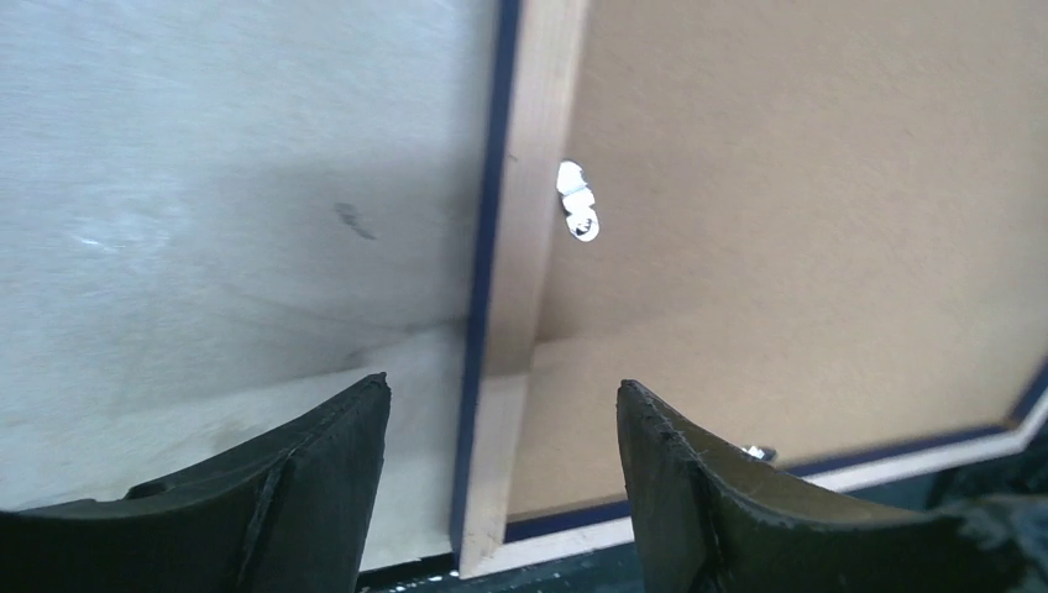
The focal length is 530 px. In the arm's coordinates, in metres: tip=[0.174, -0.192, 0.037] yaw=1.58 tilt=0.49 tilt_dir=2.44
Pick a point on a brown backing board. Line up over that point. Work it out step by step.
Brown backing board: pixel (806, 283)
Going straight down, the gripper lands at: (486, 353)
Gap right in the image ~ 0.131 m
Gap up in the image ~ 0.003 m
Image right, in the arm's axes = (cos(yaw), sin(yaw)) = (cos(1.58), sin(1.58)) = (-0.009, 1.000)
Image up, in the arm's axes = (-sin(yaw), cos(yaw)) = (-1.000, -0.009)
Move = gap right * image right + gap up * image up = 0.131 * (-0.009, 1.000) + 0.003 * (-1.000, -0.009) = (-0.004, 0.131) m
New position = tip + move = (0.174, -0.192) + (-0.004, 0.131) = (0.170, -0.061) m
Distance to move = sqrt((-0.004)**2 + 0.131**2) = 0.131 m
Lined up before moving (within 0.02 m)? 0.131 >= 0.02, so no
